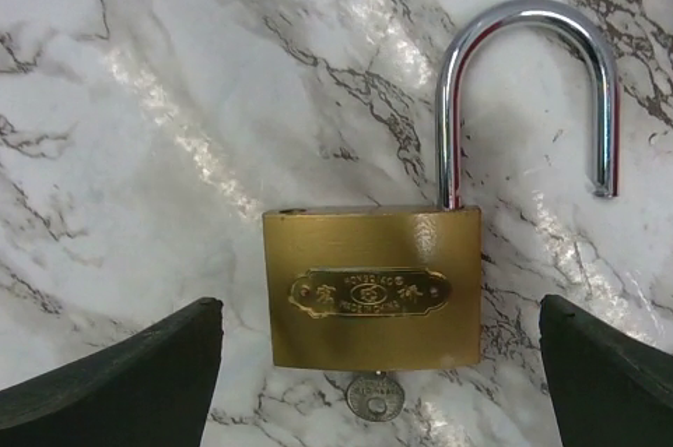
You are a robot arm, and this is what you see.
fingertip-to-brass padlock @ (374, 287) distance: 2 cm
